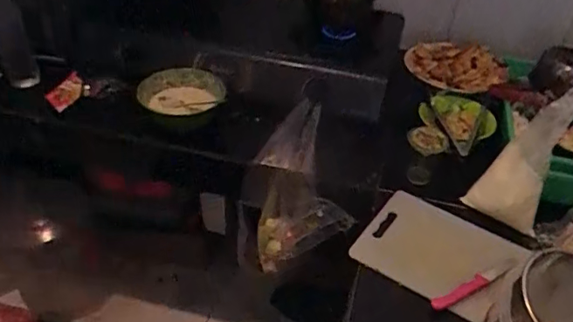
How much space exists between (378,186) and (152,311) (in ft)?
3.15

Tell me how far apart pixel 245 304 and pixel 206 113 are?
71.3 cm

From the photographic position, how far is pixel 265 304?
1.59 m

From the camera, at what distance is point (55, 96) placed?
1255mm

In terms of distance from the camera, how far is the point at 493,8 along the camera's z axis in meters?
1.43

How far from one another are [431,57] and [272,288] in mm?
806

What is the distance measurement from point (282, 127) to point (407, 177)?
0.27 meters

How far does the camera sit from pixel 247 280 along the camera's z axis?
5.197 ft

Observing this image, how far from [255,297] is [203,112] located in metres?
0.70

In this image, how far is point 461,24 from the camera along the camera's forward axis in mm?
1393

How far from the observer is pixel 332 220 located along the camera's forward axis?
1045 mm

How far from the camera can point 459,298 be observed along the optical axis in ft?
2.61

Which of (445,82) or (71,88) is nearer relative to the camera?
(445,82)

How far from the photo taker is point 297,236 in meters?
1.06

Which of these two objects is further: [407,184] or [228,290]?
[228,290]

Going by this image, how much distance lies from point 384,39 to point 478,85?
0.24m

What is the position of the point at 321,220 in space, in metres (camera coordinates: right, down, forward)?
(0.070, 0.118, 1.044)

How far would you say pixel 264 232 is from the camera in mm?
1123

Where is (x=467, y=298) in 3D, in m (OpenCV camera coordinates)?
(0.276, 0.209, 0.794)

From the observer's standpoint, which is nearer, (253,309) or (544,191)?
(544,191)

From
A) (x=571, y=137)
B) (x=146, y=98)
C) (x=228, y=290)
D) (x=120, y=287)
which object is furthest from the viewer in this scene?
(x=120, y=287)

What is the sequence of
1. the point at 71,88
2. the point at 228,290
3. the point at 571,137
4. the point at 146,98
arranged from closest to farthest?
the point at 571,137 < the point at 146,98 < the point at 71,88 < the point at 228,290

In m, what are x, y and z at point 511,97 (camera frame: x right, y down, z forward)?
(0.476, -0.135, 1.109)
